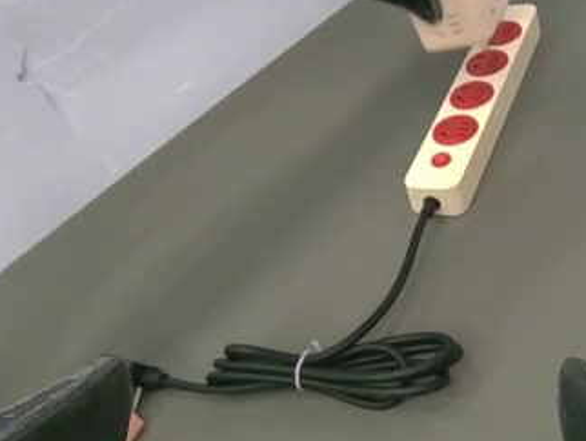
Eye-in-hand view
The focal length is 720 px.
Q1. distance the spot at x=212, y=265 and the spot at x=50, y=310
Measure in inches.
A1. ~6.2 inches

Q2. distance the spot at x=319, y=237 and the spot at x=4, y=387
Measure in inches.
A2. ~11.2 inches

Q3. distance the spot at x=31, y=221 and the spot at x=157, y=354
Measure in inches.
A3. ~12.7 inches

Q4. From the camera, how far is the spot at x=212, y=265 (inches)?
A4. ~23.8 inches

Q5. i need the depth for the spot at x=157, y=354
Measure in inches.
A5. ~21.8 inches

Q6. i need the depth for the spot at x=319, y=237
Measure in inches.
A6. ~22.7 inches

